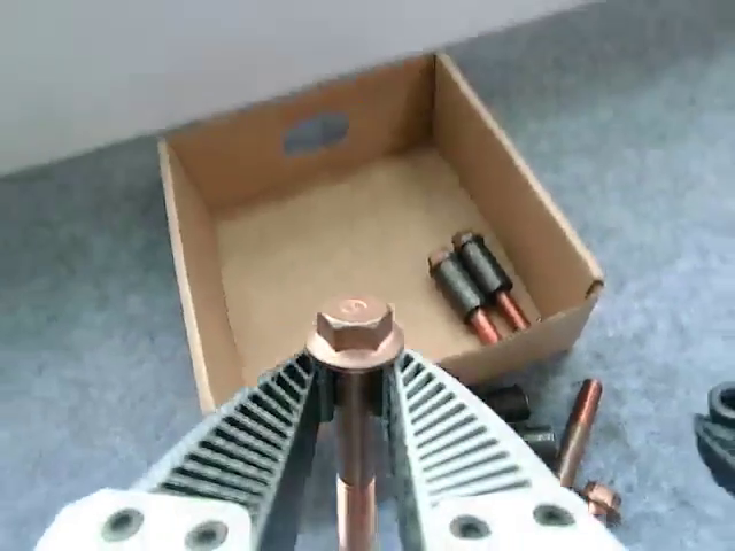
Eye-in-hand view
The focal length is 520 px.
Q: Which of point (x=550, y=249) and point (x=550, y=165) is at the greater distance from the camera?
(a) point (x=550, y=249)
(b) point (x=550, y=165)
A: b
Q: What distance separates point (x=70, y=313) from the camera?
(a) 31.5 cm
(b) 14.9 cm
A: a
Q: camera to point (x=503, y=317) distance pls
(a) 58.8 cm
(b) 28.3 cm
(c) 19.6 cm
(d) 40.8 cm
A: b
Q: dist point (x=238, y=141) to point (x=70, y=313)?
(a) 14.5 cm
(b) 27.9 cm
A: a
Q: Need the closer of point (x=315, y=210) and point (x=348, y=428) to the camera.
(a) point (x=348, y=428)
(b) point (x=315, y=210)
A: a
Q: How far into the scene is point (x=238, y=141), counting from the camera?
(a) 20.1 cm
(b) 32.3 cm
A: b
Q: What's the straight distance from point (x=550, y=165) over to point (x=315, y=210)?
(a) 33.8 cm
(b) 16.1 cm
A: b
